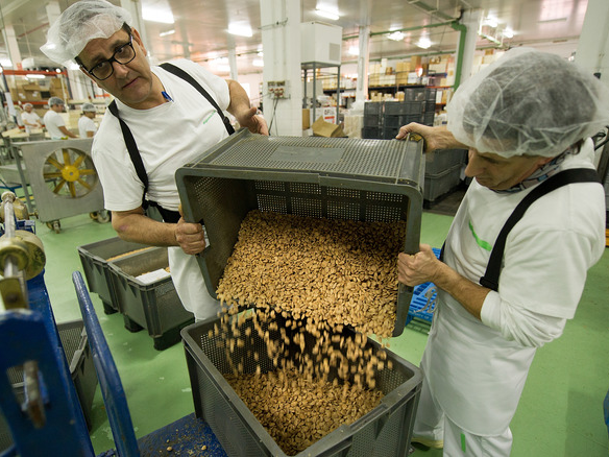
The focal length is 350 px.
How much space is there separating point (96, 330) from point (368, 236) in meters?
0.89

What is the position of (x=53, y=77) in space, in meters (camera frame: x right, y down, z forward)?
(-7.37, -4.42, 9.81)

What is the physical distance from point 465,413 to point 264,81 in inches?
225

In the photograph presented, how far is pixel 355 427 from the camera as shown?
89cm

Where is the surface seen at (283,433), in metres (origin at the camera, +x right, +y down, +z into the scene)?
(-0.08, 0.73, 1.24)

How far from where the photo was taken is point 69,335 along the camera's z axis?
192cm

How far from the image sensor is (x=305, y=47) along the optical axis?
19.0 feet

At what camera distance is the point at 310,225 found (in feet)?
4.43

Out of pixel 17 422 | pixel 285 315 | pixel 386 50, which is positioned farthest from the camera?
pixel 386 50

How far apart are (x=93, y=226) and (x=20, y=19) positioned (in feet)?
24.7

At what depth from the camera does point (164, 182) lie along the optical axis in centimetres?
134

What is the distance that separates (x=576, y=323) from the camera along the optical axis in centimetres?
251

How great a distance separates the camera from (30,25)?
8.90m

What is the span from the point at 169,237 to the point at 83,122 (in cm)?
554

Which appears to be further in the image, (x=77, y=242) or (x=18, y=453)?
(x=77, y=242)

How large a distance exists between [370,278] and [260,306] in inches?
15.4

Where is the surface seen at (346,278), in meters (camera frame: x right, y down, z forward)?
(0.14, 0.17, 1.18)

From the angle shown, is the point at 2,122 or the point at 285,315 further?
the point at 2,122

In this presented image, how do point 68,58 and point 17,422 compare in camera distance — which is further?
point 68,58

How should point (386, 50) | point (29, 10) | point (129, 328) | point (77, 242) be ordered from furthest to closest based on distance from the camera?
1. point (386, 50)
2. point (29, 10)
3. point (77, 242)
4. point (129, 328)

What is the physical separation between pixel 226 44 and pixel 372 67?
5.32 m

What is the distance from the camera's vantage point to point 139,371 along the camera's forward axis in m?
2.06

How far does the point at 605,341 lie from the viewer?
2.34m
